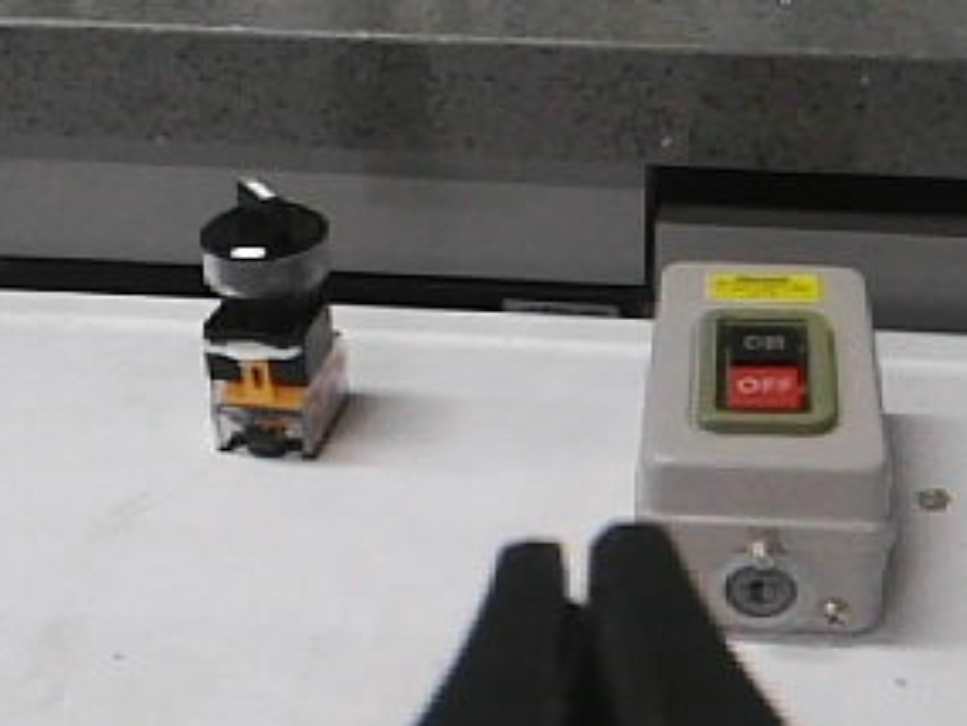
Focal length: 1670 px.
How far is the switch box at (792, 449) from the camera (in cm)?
38.2
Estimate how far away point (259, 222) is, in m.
0.454
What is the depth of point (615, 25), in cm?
51.8
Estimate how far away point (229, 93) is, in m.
0.519
